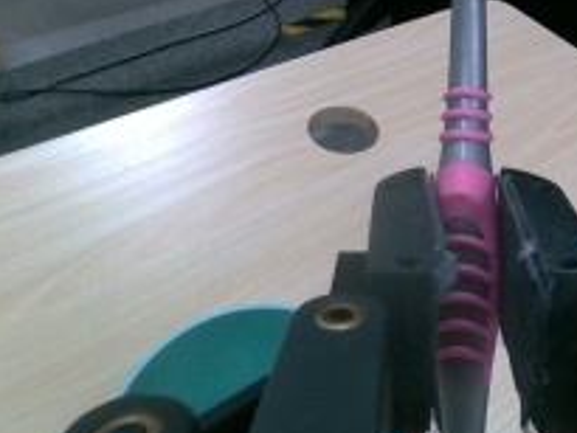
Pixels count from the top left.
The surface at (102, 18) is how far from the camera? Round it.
170 cm
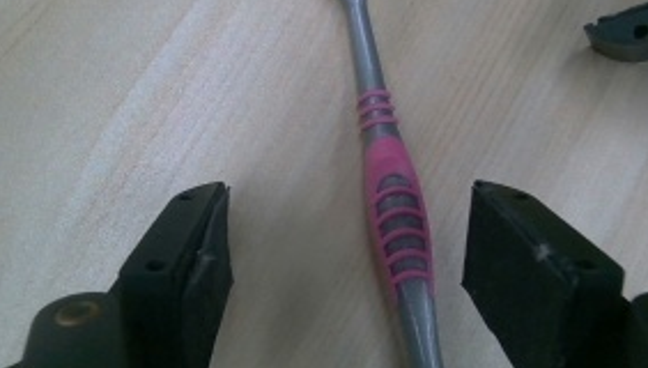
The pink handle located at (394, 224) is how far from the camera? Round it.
12 cm
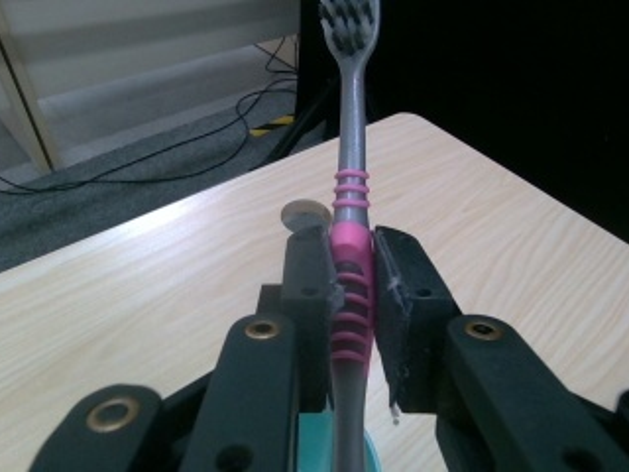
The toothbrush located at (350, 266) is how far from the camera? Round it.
9 cm
